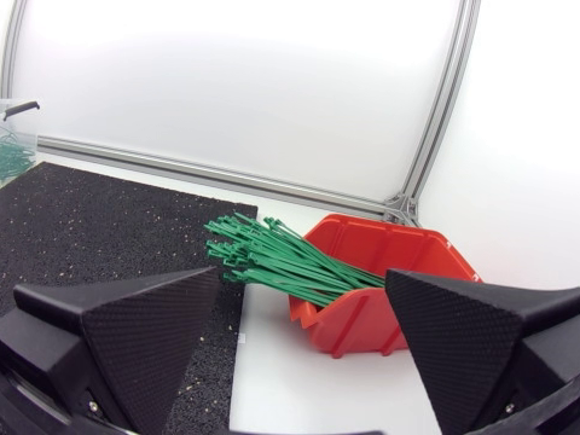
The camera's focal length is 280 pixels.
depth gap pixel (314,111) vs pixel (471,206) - 13.8 cm.
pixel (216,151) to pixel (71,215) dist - 37.2 cm.
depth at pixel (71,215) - 37.3 cm.
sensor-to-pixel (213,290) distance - 10.2 cm.
